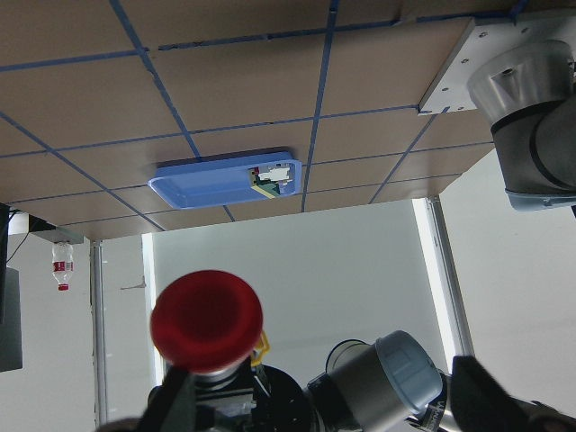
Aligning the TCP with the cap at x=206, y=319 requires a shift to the left.
